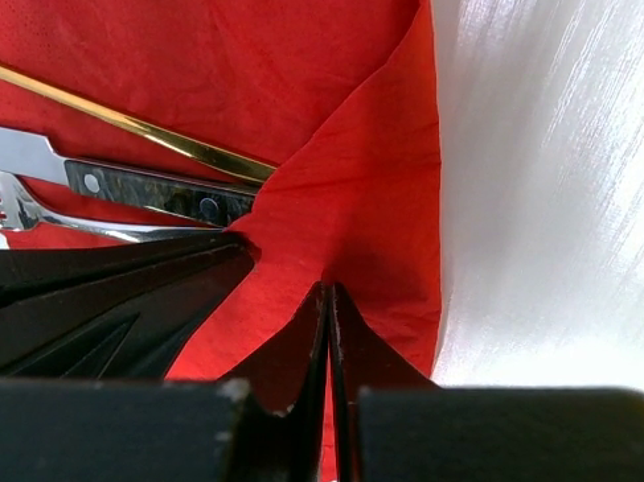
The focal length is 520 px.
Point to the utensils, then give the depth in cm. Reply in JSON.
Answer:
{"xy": [109, 172], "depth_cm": 16.4}

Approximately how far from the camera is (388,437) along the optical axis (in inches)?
1.27

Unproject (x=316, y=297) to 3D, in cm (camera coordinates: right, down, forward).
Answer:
(-0.1, 1.4, 13.1)

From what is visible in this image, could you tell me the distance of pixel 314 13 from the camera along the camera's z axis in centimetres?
12.0

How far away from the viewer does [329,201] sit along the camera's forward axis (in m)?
0.135

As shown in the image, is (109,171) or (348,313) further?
(109,171)

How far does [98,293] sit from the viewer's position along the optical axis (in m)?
0.117

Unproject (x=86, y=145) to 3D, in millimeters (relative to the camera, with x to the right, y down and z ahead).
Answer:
(-77, -31, 171)

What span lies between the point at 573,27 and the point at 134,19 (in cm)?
11.2

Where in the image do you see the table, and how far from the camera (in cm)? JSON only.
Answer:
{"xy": [598, 114], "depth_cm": 10.9}

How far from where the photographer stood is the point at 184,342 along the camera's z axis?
0.146 m

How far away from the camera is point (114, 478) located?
0.031m

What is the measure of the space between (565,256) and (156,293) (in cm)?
10.0

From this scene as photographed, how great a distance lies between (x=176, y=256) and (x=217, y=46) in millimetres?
56

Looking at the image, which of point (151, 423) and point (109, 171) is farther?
point (109, 171)

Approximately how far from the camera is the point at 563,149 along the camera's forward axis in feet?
0.377

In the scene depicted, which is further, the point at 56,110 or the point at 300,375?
the point at 56,110

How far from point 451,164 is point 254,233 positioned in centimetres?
5.9

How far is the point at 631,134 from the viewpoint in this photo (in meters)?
0.108
